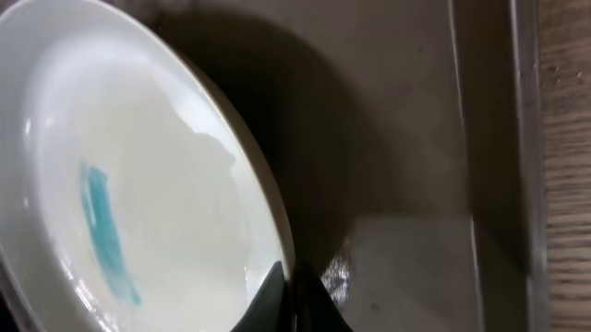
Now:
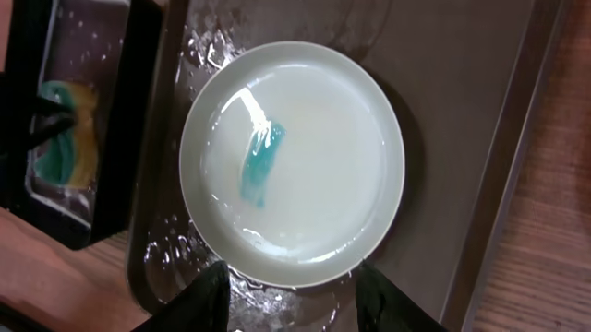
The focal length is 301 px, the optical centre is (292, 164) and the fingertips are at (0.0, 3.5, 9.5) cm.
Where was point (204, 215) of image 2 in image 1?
out of view
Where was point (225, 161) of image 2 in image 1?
[73, 250]
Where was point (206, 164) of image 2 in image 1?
[67, 264]
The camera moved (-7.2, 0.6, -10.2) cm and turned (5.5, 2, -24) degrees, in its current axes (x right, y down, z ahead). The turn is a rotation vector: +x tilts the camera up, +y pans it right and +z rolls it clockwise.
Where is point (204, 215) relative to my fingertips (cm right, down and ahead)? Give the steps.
Same point in image 1: out of view, so can't triangulate
Depth: about 26.4 cm
Right of the camera = (x - centre x) * depth / focal length = (204 - 292) * 26.4 / 301 = -7.7 cm
Down from the camera = (y - centre y) * depth / focal length = (215 - 164) * 26.4 / 301 = 4.5 cm
From the fingertips = (right, down, depth) - fingertips = (-7.7, 4.5, 26.4) - (0.0, 3.5, 9.5) = (-7.7, 1.0, 16.9) cm
If I closed now, would that point be between the fingertips? no
